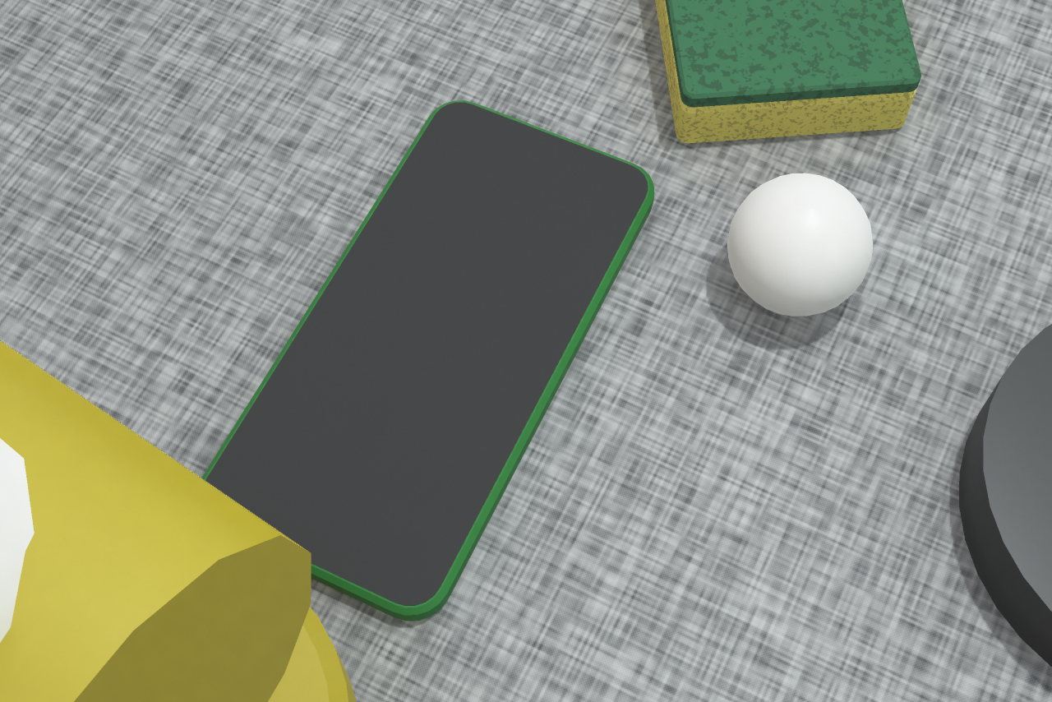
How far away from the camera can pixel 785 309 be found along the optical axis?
39.0 centimetres

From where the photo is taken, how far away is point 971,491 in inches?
14.59

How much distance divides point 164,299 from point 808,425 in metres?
0.188

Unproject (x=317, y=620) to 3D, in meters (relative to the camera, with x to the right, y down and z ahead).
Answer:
(-0.049, 0.064, 0.336)

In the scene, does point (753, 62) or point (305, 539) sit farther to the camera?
point (753, 62)

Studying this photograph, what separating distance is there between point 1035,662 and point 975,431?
6.1cm

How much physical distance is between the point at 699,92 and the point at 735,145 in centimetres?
2.8

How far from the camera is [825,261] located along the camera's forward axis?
0.378 meters

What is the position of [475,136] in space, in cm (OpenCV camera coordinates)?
(-1.5, -6.5, 43.0)

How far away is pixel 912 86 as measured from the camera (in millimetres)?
419

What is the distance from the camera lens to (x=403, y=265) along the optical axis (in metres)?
0.409

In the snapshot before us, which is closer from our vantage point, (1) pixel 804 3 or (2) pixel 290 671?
(2) pixel 290 671

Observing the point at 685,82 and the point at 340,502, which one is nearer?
the point at 340,502

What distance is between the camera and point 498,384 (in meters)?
0.391

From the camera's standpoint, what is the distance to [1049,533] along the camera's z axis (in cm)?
35.2

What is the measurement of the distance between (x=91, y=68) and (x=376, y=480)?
0.177m

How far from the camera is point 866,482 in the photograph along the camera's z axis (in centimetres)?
38.5
